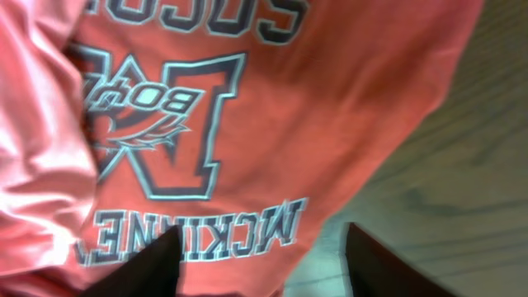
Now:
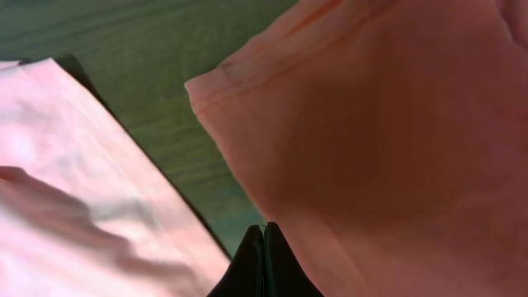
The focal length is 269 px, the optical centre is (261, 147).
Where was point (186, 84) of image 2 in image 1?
out of view
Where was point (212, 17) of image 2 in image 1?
out of view
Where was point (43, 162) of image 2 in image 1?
out of view
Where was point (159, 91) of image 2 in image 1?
out of view
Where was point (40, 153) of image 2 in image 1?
out of view
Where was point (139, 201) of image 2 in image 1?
out of view
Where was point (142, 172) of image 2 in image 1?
out of view
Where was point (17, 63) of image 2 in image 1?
out of view
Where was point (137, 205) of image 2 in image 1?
out of view
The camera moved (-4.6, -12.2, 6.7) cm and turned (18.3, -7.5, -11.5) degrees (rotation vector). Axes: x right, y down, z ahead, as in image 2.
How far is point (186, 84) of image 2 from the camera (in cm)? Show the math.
In image 1: out of view, so can't triangulate
Estimated depth ≈ 16.5 cm
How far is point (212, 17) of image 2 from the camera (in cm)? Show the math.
In image 1: out of view, so can't triangulate
Estimated depth ≈ 16.8 cm
